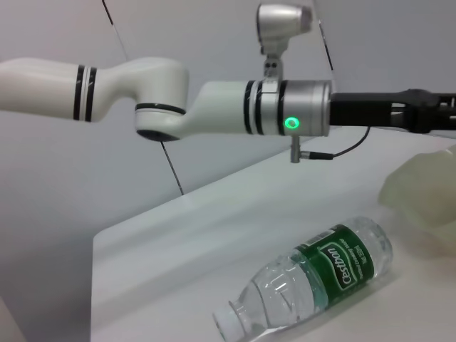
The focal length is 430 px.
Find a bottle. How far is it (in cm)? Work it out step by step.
Position in the image: (320, 278)
Edge pixels: (285, 254), (319, 312)
Size in the image = sqrt((319 - 285)^2 + (312 - 254)^2) = 67 px
Actual size: about 5.9 cm
Distance = focal length * actual size / size in the image = 430 * 5.9 / 67 = 37.9 cm
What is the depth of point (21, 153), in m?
0.784
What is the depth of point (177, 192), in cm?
89.4
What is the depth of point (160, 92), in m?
0.462
